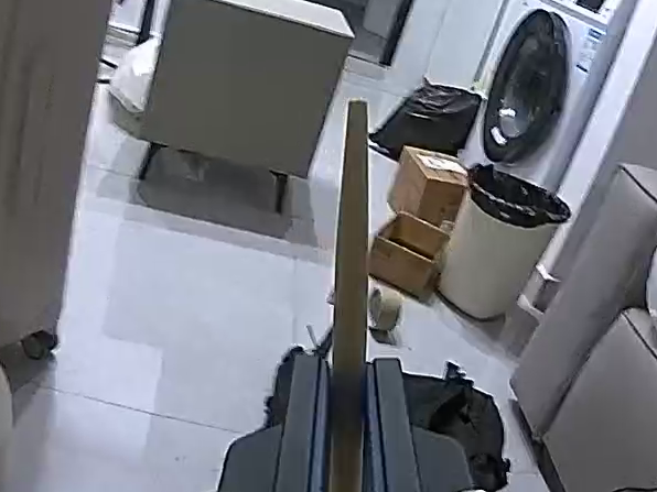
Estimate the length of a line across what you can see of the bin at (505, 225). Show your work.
Actual size: about 19.7 cm
Edges: (454, 228), (535, 265)
Apparent size = sqrt((535 - 454)^2 + (265 - 228)^2) = 89 px
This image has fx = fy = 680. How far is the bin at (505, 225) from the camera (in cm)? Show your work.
Distance from the camera = focal length * actual size / apparent size = 680 * 19.7 / 89 = 150.5 cm
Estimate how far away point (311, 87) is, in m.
1.540
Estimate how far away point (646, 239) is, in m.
0.952
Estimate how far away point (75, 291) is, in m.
1.160
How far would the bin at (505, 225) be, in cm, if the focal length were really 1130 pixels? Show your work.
Distance from the camera = focal length * actual size / apparent size = 1130 * 19.7 / 89 = 250.1 cm
